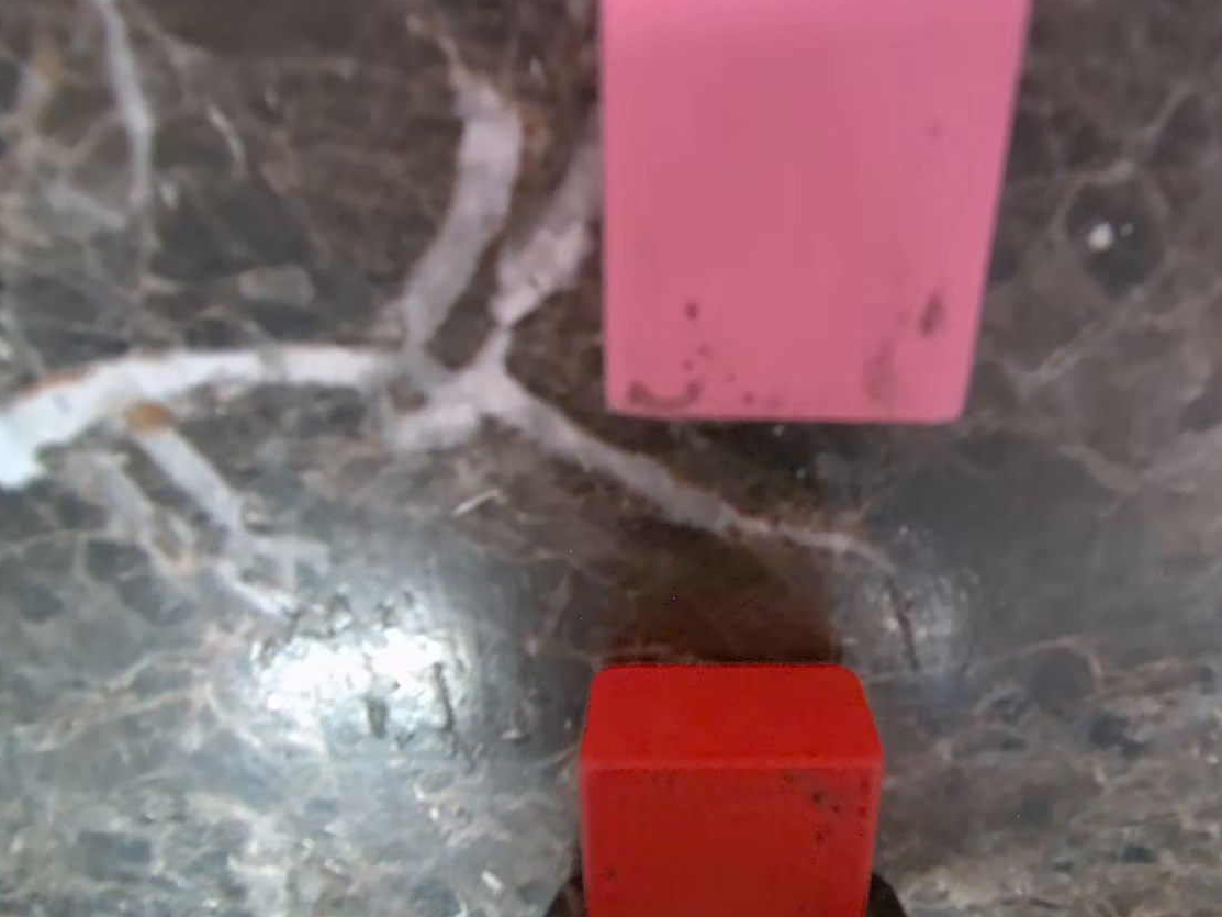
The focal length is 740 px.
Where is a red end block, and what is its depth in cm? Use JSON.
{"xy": [733, 760], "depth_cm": 7.2}
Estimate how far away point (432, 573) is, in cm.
7.8
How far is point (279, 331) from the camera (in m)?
0.07
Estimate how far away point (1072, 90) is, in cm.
6.6
